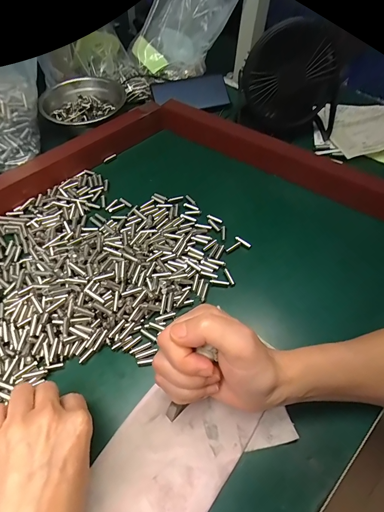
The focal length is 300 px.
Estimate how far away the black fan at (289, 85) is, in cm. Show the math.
Edges: (288, 18), (287, 137)
Actual size ~ 17.8 cm
Size in pixels = sqrt((288 - 287)**2 + (137 - 18)**2) = 119 px
Depth = focal length * actual size / size in pixels = 300 * 17.8 / 119 = 44.9 cm
